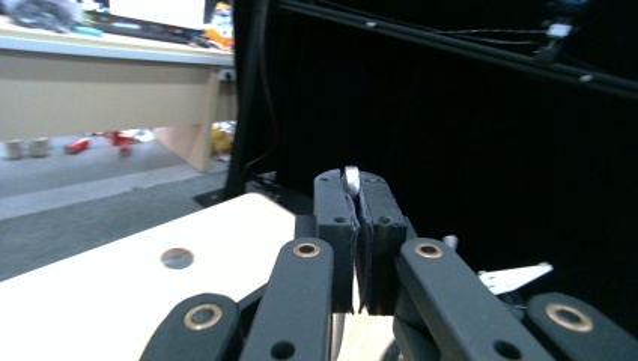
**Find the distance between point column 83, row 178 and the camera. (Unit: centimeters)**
174.1 centimeters.

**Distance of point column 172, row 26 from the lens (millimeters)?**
1859 millimeters.

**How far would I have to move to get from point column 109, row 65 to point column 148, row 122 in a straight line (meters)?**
0.341 meters.

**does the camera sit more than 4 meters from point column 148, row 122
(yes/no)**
No.

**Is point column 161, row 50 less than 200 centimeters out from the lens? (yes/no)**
Yes.

